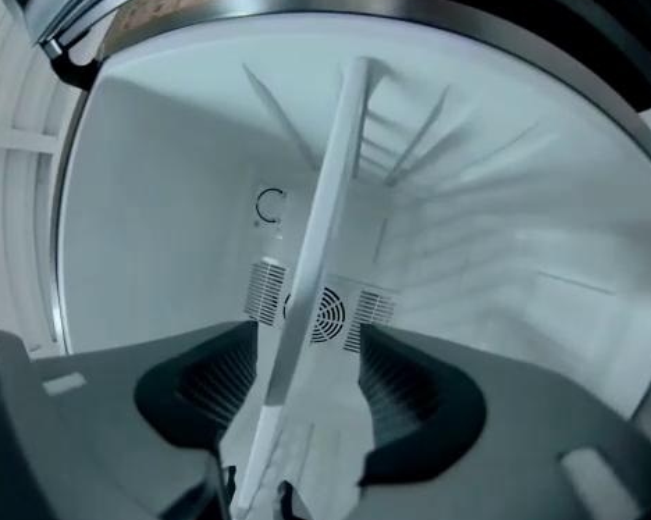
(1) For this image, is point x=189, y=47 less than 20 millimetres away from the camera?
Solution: No
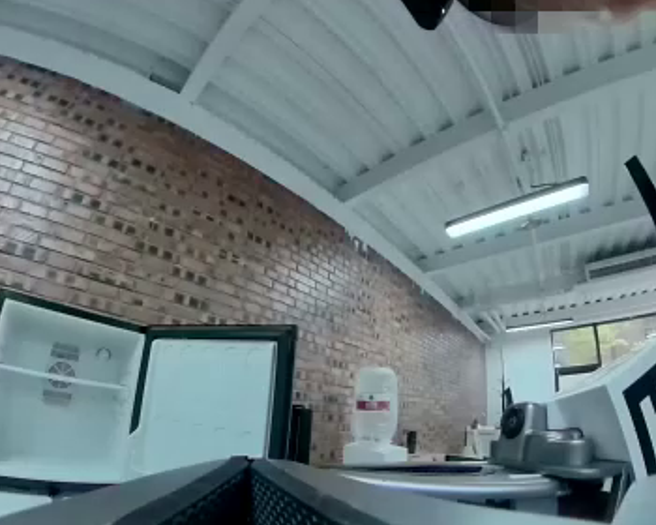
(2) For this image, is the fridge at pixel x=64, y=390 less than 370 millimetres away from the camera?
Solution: No
